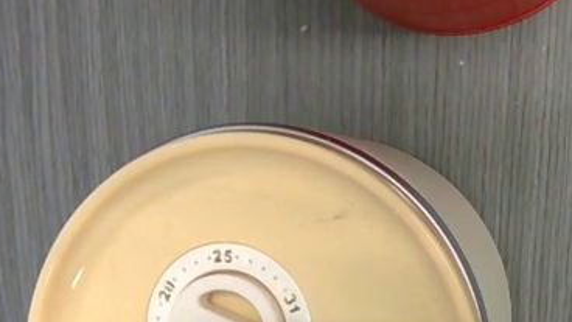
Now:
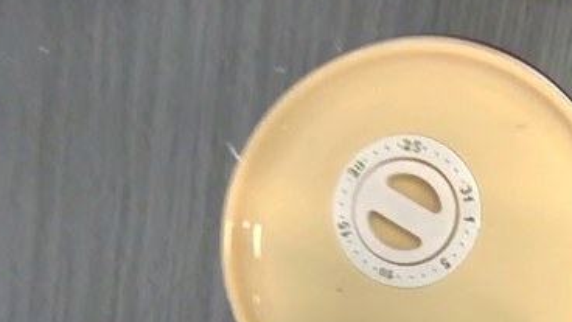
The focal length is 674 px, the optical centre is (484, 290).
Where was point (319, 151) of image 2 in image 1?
[120, 277]
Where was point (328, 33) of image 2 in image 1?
[178, 124]
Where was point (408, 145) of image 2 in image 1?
[218, 256]
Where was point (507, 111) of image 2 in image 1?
[316, 202]
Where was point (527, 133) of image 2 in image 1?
[344, 224]
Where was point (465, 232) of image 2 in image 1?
out of view
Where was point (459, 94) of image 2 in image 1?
[260, 190]
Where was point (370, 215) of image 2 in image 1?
out of view
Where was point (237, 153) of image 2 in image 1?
hidden
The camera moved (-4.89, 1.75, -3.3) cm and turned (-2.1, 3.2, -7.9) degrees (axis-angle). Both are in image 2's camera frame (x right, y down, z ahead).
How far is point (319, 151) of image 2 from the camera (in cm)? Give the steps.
In image 1: (120, 277)
Lens distortion: small
Without the rotation = (120, 277) rotated by (2.1, -3.2, 7.9) degrees = (76, 197)
Shift in x = 76 - 319 = -243 px
Pixels from centre = 76 - 484 = -408 px
Depth = (focal length * move right - pixels from centre * move ahead) / shift = (674 * (-4.89) - (-408) * (-3.3)) / (-243) = (-3295.86 - 1346.4) / (-243) = -4642.26 / (-243) = 19.1 cm
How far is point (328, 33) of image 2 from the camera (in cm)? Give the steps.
In image 1: (178, 124)
Lens distortion: small
Without the rotation = (178, 124) rotated by (2.1, -3.2, 7.9) degrees = (157, 48)
Shift in x = 157 - 328 = -171 px
Pixels from centre = 157 - 484 = -327 px
Depth = (focal length * move right - pixels from centre * move ahead) / shift = (674 * (-4.89) - (-327) * (-3.3)) / (-171) = (-3295.86 - 1079.1) / (-171) = -4374.96 / (-171) = 25.6 cm
